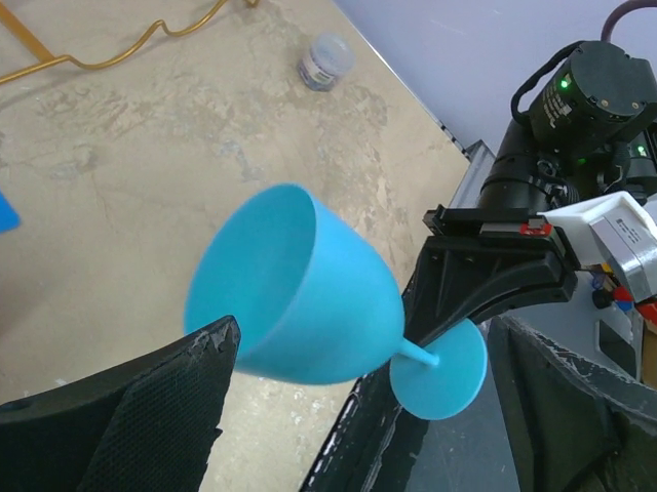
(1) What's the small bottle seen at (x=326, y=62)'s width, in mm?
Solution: 53mm
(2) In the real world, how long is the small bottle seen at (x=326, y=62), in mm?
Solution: 76mm.
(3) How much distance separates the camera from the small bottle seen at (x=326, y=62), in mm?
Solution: Its depth is about 581mm.
